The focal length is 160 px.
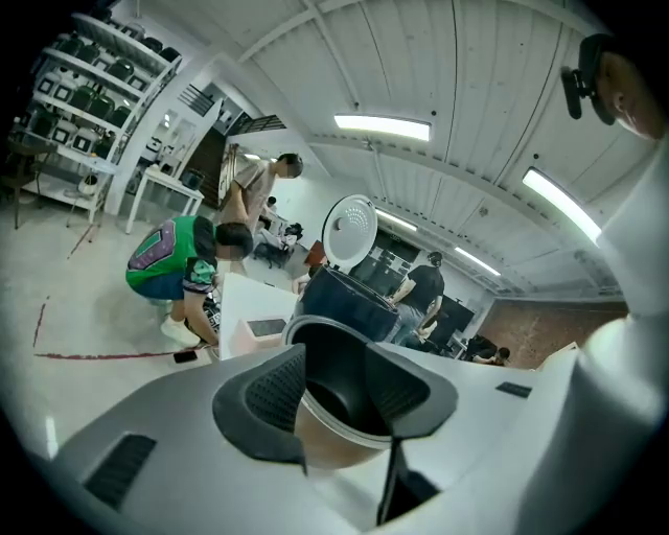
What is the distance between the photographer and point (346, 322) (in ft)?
1.103

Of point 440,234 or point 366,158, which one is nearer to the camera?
point 366,158

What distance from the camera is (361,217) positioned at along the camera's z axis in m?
0.553

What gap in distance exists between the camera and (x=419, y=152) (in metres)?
1.816

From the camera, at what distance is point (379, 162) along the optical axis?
2585 millimetres

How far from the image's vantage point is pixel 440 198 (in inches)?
97.41

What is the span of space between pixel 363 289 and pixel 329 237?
219 mm

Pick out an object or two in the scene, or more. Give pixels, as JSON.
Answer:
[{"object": "pot", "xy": [333, 444]}]

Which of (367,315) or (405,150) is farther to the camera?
(405,150)

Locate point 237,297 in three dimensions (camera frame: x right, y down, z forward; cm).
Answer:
(-28.9, 9.0, 41.8)

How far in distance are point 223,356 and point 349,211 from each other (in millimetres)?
509

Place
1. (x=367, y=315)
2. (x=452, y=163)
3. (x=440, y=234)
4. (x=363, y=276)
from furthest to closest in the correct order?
(x=363, y=276)
(x=440, y=234)
(x=452, y=163)
(x=367, y=315)

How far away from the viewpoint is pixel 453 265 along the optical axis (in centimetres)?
420.3

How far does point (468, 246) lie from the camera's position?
3.077m

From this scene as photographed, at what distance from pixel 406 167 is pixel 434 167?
26.58 inches

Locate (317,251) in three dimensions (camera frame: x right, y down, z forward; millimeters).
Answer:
(-426, -355, 3585)

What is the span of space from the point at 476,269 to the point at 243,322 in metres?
5.421

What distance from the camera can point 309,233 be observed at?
380.8 centimetres
